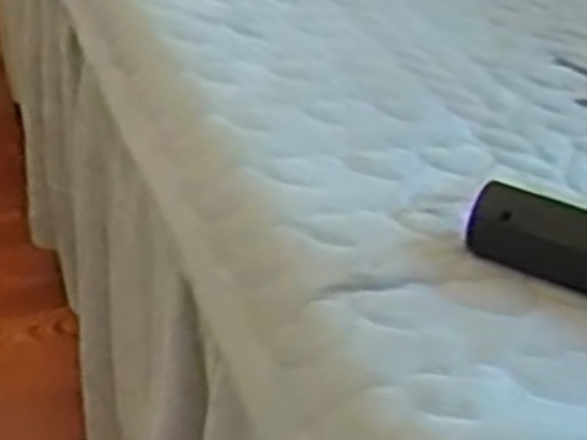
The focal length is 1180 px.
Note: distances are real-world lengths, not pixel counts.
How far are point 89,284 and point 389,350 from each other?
1.669ft

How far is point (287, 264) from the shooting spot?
0.533 meters

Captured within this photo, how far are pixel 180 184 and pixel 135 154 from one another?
4.9 centimetres

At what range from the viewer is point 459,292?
1.675 ft

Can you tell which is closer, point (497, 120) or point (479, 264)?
point (479, 264)

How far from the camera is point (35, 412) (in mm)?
1087

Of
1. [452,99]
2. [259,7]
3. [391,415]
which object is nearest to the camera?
[391,415]

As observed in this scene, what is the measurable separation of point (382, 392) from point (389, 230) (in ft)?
0.369

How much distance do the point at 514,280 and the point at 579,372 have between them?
7.1cm

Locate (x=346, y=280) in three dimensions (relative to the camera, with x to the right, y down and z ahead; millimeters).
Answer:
(23, 26, 509)

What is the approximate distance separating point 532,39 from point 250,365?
369 millimetres

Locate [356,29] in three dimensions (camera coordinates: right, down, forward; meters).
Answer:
(0.042, -0.128, 0.789)

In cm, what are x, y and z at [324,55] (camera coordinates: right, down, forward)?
(1.9, -10.4, 74.3)

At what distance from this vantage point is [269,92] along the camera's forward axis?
69.1cm

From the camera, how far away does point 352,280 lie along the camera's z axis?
0.509m

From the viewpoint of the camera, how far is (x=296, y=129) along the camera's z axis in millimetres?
648

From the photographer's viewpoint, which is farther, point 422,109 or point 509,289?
point 422,109

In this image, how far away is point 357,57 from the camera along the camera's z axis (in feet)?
2.438

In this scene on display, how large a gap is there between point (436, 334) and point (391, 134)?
196mm

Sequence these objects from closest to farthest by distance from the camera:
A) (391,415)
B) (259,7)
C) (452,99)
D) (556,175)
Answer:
(391,415) → (556,175) → (452,99) → (259,7)

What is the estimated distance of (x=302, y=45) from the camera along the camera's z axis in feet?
2.483

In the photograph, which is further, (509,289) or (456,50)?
(456,50)

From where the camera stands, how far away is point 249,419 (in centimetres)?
49.5
